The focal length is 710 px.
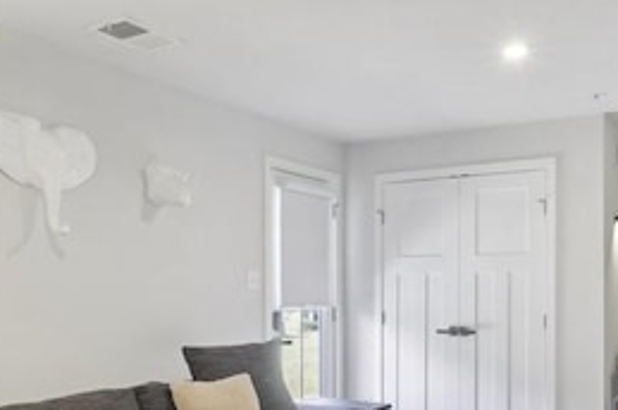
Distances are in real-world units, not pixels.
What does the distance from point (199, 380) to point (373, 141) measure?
265cm

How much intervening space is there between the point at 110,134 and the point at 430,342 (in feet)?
9.12

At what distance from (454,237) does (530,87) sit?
4.69 feet

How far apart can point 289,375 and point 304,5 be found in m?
2.87

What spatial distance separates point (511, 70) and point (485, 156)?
141 centimetres

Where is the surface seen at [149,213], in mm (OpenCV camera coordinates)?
(-847, 60, 3818)

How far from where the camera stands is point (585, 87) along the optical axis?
4019mm

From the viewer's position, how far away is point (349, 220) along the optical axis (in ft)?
18.4

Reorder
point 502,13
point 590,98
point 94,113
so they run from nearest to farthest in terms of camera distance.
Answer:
point 502,13, point 94,113, point 590,98

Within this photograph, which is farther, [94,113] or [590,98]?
[590,98]

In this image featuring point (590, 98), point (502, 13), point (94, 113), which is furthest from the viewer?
point (590, 98)

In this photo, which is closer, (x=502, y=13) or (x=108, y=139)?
(x=502, y=13)

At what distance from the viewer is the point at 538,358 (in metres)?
4.70

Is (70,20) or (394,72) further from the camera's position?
(394,72)

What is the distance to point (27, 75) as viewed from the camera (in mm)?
3302

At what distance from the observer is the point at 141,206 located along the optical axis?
3.78 m

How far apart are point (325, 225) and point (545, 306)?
1700 mm

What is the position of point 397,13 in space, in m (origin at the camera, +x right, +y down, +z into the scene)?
(0.36, -0.75, 2.96)

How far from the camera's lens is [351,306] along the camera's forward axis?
18.1ft

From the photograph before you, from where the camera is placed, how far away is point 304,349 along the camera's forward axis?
16.7ft

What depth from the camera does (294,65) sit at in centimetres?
365

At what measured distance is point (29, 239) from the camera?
320 centimetres

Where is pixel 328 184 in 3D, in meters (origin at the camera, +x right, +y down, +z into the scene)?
(0.15, -0.13, 5.40)
